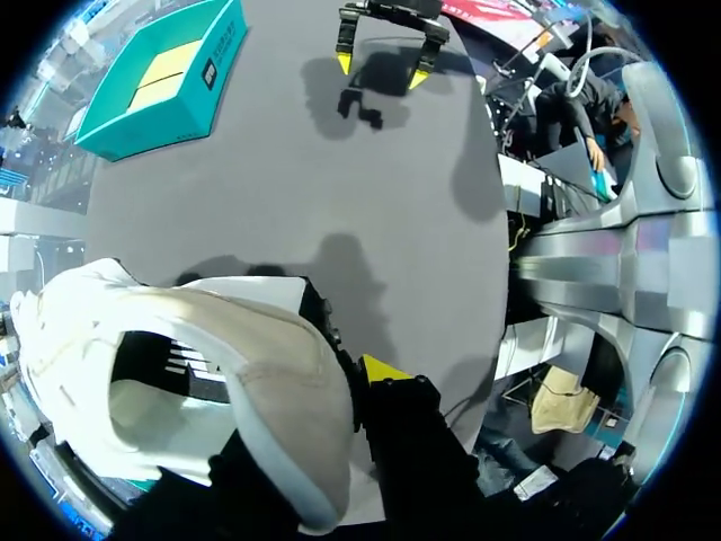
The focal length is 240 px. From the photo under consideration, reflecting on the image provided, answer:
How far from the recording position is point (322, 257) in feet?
1.236

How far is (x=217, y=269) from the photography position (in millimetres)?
349

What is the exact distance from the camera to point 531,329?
0.719 m

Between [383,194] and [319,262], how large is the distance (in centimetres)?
15.7

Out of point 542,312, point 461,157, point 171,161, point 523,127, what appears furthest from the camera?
point 523,127

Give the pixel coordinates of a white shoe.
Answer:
(225,383)

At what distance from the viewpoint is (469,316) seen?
423mm

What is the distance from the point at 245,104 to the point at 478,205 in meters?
0.501

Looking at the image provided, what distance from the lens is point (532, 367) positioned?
4.126 feet

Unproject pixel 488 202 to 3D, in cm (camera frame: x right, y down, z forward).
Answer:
(28.2, -14.0, 42.4)

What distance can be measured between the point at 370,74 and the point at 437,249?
0.392 metres

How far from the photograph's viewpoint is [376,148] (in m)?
0.385

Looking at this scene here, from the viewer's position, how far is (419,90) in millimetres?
395

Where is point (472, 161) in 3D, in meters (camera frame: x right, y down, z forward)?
(0.251, -0.225, 0.416)

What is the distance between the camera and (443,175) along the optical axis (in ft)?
1.334

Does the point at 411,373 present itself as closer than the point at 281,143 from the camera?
No

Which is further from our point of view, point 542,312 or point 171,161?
point 542,312

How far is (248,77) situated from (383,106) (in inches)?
11.46
